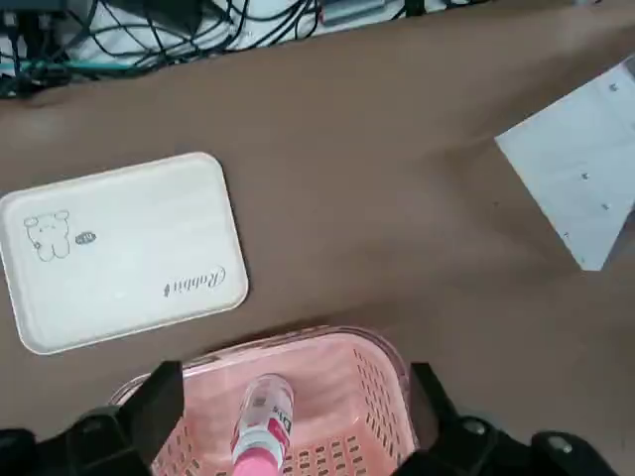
| left or right the bottle seen at [260, 434] | left |
| measured depth of the bottle seen at [260, 434] (inches) | 14 |
| EE-frame vertical error the bottle seen at [260, 434] (inches) | down 6 |
